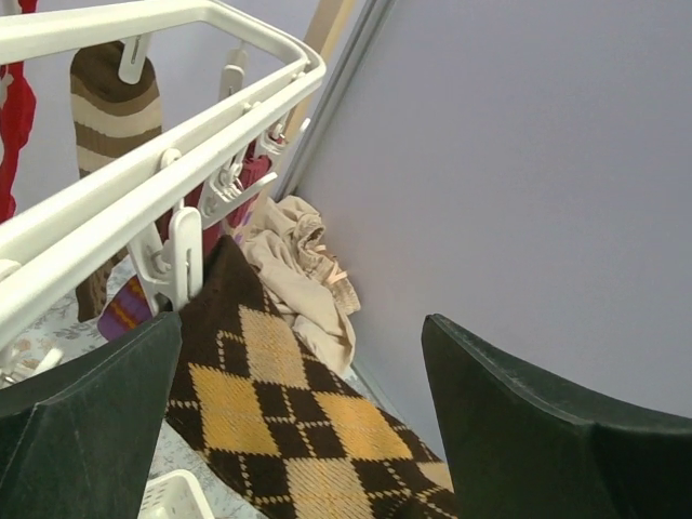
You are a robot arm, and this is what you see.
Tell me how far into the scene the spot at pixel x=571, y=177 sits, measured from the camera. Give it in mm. The depth is 611 millimeters.
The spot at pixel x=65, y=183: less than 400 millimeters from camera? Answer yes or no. no
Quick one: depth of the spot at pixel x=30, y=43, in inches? It's roughly 7.0 inches from the lens.
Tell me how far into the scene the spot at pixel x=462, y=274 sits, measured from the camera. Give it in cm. Somewhere near 73.1 centimeters.
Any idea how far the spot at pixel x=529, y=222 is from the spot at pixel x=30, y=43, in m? Roughly 0.607 meters.
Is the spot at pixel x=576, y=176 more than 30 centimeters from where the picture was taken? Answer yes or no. yes
